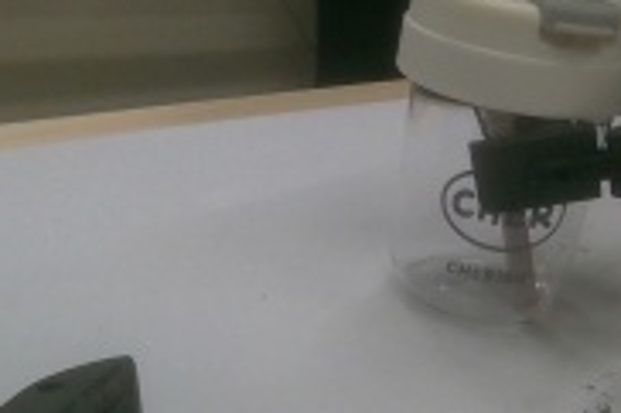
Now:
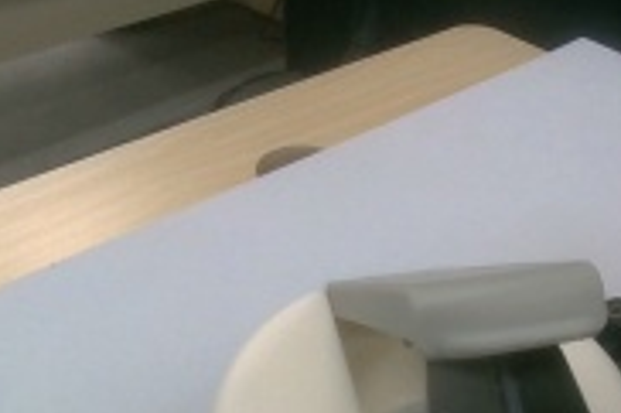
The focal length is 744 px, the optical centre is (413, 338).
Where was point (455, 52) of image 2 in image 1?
hidden
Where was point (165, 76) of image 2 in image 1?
hidden
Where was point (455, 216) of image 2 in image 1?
hidden
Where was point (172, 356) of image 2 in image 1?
[292, 170]
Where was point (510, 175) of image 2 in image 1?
hidden
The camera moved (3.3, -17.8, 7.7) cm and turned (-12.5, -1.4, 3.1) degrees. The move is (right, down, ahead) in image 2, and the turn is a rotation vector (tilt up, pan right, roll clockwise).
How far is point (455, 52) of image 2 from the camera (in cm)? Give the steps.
Same point in image 1: hidden, so can't triangulate
Depth ≈ 55.6 cm
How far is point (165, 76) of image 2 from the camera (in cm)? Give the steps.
Same point in image 1: hidden, so can't triangulate
Depth ≈ 185.5 cm
